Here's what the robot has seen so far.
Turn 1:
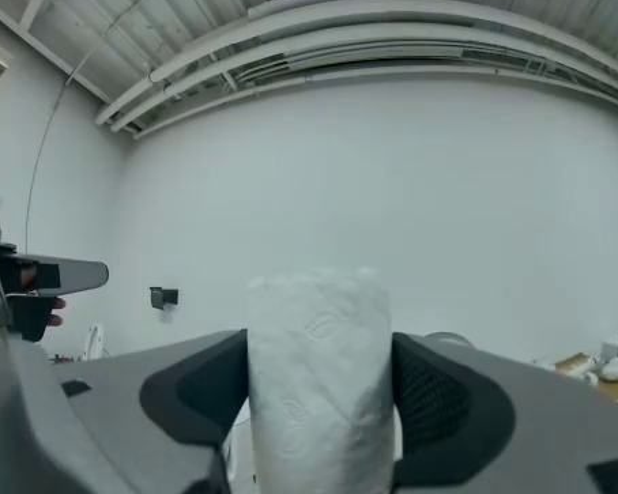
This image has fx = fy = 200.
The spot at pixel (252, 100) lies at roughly 1.32 meters from the camera.
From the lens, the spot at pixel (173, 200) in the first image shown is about 1.34 meters away.
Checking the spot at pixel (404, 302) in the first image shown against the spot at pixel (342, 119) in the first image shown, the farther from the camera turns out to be the spot at pixel (342, 119) in the first image shown.
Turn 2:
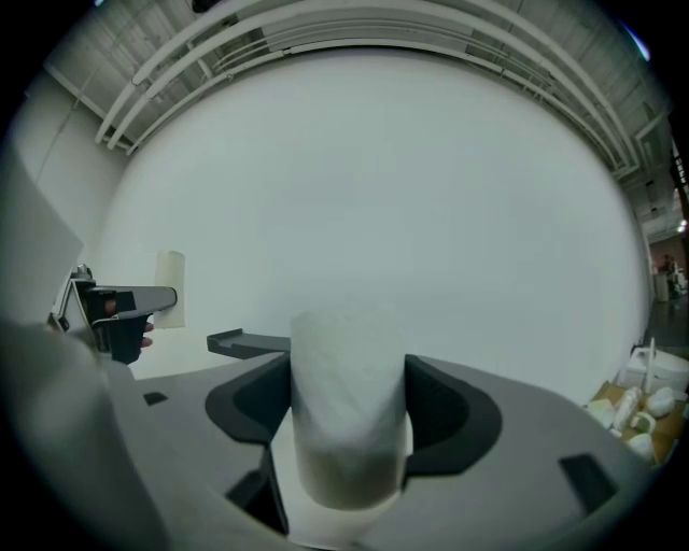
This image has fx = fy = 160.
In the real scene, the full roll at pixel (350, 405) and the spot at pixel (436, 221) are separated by 0.31 meters, point to point.
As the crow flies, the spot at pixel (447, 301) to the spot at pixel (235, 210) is 0.48 meters.
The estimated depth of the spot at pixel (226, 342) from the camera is 0.20 meters.
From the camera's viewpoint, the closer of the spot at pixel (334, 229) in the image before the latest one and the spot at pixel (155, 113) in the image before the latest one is the spot at pixel (334, 229) in the image before the latest one.
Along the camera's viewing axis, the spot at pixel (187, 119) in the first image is 1.50 meters out.
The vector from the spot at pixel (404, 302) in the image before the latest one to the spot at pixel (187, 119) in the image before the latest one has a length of 2.17 meters.
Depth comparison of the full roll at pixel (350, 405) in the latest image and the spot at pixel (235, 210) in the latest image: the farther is the spot at pixel (235, 210) in the latest image.
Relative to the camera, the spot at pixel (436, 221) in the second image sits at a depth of 0.27 meters.
